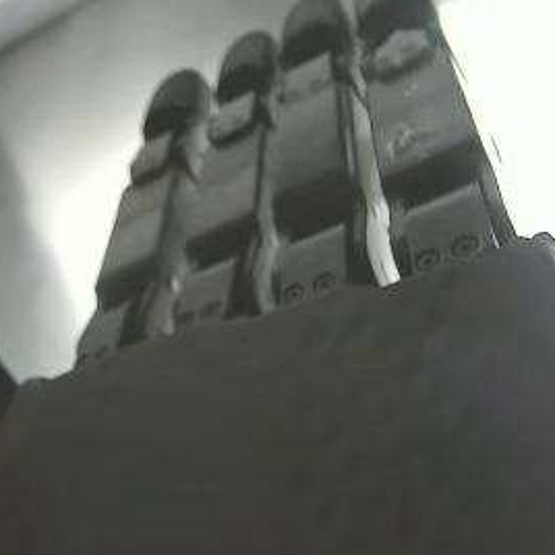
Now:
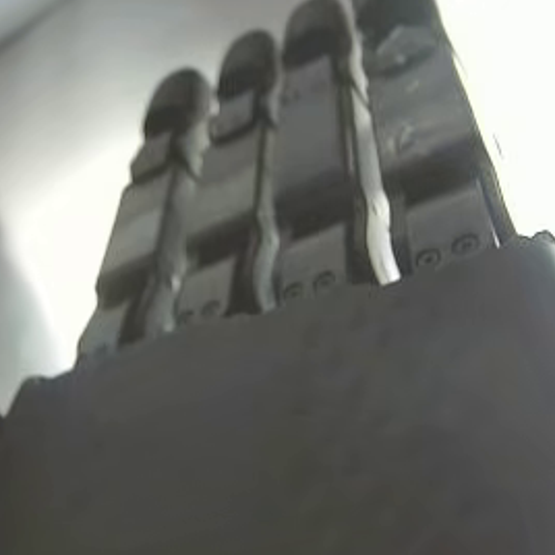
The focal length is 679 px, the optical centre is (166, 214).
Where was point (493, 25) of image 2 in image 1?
[487, 34]
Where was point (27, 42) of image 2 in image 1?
[68, 25]
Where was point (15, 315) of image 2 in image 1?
[30, 279]
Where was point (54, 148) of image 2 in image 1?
[84, 123]
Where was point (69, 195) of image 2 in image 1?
[94, 168]
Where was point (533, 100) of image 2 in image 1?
[515, 100]
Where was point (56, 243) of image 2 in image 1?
[77, 212]
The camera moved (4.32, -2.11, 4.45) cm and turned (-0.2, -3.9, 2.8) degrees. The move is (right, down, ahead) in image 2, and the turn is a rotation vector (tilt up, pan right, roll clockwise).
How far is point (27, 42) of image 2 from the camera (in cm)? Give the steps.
Match in image 1: (68, 25)
Lens distortion: small
With the camera's turn undone = (68, 25) rotated by (0.2, 3.9, -2.8) degrees = (106, 28)
Disparity in x = 106 - 27 = 79 px
Pixels from centre = 106 - 166 = -60 px
Depth = (focal length × move right - pixels from centre × move ahead) / disparity = (679 × 4.32 - (-60) × 4.45) / 79 = (2933.28 - (-267)) / 79 = 3200.28 / 79 = 40.5 cm
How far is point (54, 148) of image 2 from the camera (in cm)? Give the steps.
Match in image 1: (84, 123)
Lens distortion: small
With the camera's turn undone = (84, 123) rotated by (0.2, 3.9, -2.8) degrees = (126, 124)
Disparity in x = 126 - 54 = 72 px
Pixels from centre = 126 - 166 = -40 px
Depth = (focal length × move right - pixels from centre × move ahead) / disparity = (679 × 4.32 - (-40) × 4.45) / 72 = (2933.28 - (-178)) / 72 = 3111.28 / 72 = 43.2 cm
